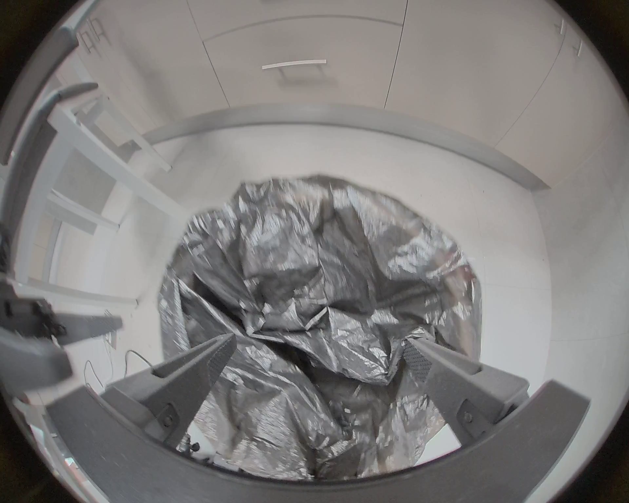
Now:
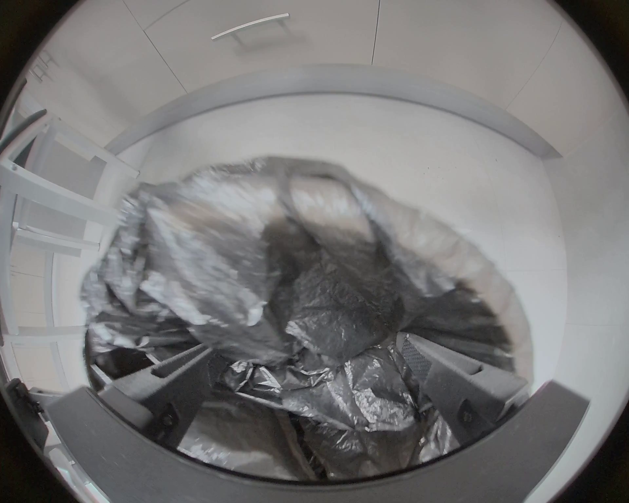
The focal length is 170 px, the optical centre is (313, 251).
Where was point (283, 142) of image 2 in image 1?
[306, 162]
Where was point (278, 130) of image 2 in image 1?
[303, 152]
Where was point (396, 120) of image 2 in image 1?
[398, 153]
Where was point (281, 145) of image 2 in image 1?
[305, 165]
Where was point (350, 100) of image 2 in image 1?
[362, 133]
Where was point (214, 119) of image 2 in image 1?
[247, 133]
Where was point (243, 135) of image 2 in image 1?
[273, 152]
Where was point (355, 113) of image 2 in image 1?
[366, 145]
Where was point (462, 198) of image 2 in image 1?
[447, 218]
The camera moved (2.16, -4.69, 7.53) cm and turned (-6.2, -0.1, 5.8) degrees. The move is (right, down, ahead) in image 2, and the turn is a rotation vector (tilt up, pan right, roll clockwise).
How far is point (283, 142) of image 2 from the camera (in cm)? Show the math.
Same point in image 1: (306, 162)
Lens distortion: too large to triangulate
Depth: about 33.8 cm
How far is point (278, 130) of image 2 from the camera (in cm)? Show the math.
Same point in image 1: (303, 152)
Lens distortion: too large to triangulate
Depth: about 34.6 cm
